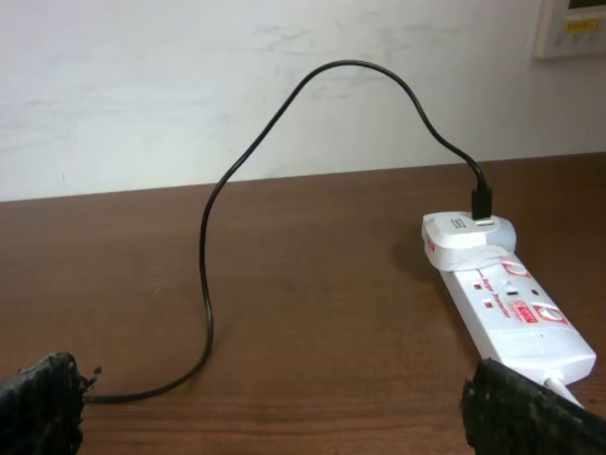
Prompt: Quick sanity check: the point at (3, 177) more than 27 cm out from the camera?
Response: yes

